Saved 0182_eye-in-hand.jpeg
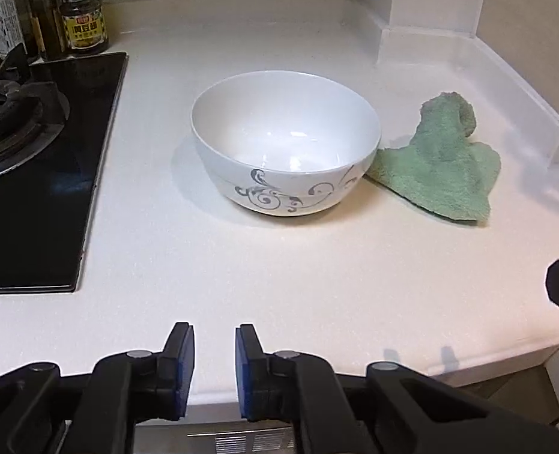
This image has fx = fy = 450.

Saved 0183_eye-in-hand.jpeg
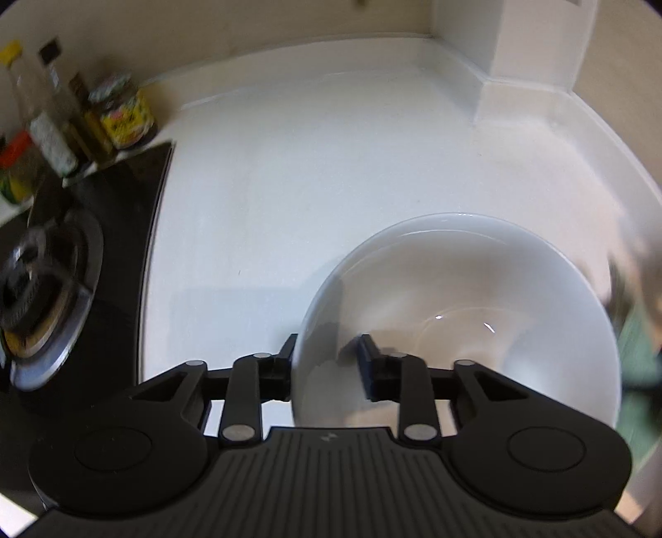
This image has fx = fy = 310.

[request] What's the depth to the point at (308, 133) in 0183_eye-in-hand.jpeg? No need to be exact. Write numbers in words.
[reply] twenty-nine centimetres
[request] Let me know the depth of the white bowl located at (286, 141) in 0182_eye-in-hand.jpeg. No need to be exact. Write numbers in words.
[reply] forty-two centimetres
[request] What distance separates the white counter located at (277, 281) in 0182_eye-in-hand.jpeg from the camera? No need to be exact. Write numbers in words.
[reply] thirty-three centimetres
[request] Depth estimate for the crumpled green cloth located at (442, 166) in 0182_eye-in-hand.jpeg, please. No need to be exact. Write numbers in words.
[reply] thirty-eight centimetres
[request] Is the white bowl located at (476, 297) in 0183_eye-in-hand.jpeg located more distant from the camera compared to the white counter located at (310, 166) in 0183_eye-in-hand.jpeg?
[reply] no
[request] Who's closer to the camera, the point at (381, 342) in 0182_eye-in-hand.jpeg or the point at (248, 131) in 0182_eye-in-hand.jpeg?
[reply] the point at (381, 342) in 0182_eye-in-hand.jpeg
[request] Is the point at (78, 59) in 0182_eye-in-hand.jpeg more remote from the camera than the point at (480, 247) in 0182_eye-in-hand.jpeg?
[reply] yes
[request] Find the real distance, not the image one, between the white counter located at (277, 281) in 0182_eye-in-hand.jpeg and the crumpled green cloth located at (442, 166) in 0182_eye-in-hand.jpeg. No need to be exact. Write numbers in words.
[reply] eighteen centimetres
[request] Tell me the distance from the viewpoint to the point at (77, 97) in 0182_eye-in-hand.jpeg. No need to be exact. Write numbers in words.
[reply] forty-nine centimetres
